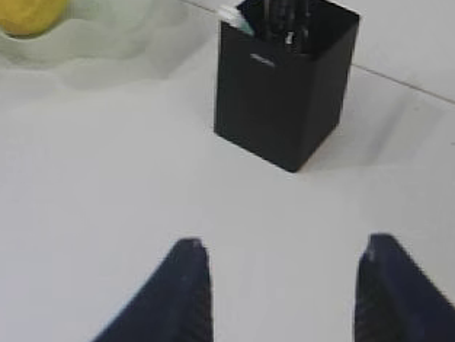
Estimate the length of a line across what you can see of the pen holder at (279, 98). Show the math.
Real size ≈ 9.4 cm
Opposite edges: (218, 67), (344, 93)
Size in pixels = √((344 − 218)² + (93 − 67)²) = 129 px
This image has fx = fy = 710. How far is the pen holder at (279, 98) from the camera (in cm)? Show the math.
Distance = focal length × real size / size in pixels = 710 × 9.4 / 129 = 51.7 cm
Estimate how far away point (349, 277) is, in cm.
45.0
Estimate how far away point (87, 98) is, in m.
0.553
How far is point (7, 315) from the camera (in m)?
0.405
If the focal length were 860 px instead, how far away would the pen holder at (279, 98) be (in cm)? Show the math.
Distance = focal length × real size / size in pixels = 860 × 9.4 / 129 = 62.7 cm
